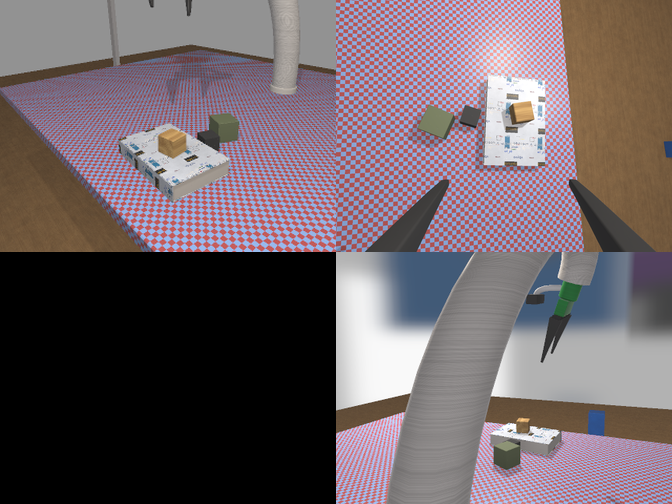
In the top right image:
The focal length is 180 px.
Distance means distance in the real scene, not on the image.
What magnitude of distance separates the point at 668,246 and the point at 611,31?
1.800 m

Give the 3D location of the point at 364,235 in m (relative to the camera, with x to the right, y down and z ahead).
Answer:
(-0.270, 0.211, 0.354)

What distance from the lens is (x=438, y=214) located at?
384mm

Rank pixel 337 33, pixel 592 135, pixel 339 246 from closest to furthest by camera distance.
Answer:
pixel 339 246 < pixel 337 33 < pixel 592 135

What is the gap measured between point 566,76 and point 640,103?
144.7cm

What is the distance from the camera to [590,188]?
135.6cm

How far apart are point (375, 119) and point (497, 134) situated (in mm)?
257

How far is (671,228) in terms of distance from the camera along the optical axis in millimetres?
1446

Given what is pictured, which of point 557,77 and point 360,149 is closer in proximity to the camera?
point 360,149

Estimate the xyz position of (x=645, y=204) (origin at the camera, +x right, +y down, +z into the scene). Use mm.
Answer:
(1106, 618, 1429)

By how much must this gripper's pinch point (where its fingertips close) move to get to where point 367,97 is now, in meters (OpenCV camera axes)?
(-0.291, -0.103, 0.248)

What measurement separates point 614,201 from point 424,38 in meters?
1.597

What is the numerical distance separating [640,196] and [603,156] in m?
0.432

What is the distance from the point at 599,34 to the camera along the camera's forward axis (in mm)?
1558

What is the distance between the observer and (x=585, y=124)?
1.417m

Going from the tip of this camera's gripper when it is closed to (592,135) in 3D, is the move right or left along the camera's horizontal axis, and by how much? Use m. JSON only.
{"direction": "right", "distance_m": 0.685}

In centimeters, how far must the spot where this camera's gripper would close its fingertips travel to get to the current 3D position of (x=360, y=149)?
37.5

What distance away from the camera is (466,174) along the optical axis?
40.6cm

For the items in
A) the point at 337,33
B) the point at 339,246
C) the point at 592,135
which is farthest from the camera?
the point at 592,135

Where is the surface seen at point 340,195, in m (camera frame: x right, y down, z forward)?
(-0.318, 0.134, 0.354)

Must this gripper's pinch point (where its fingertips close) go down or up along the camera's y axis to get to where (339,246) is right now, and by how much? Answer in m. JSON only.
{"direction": "down", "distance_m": 0.183}

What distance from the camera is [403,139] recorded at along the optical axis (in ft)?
1.279

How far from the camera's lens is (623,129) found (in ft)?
4.858

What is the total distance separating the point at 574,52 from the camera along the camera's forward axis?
148.4 cm

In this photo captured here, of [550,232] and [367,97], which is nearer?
[367,97]

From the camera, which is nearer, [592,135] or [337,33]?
[337,33]

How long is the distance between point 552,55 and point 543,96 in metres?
0.138
